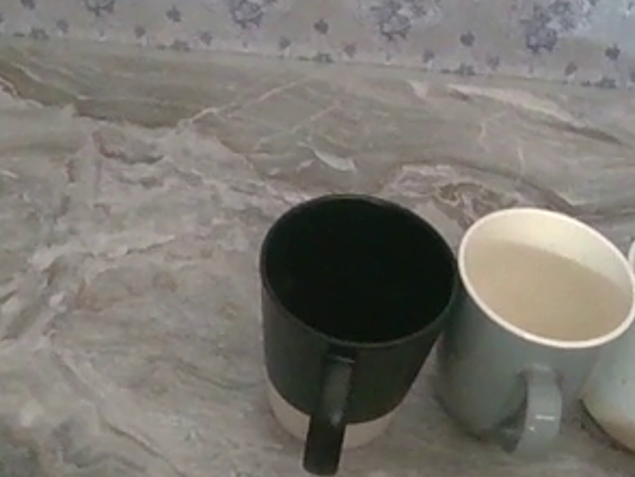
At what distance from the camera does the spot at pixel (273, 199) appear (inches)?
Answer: approx. 21.5 inches
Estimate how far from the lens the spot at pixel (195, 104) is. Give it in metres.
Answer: approx. 0.607 metres
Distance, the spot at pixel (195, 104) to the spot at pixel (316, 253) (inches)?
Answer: approx. 9.5 inches
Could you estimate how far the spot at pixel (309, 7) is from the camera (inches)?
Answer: approx. 25.7 inches
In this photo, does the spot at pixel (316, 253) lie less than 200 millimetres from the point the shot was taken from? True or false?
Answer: false
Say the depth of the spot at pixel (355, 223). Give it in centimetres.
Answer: approx. 40.7 centimetres
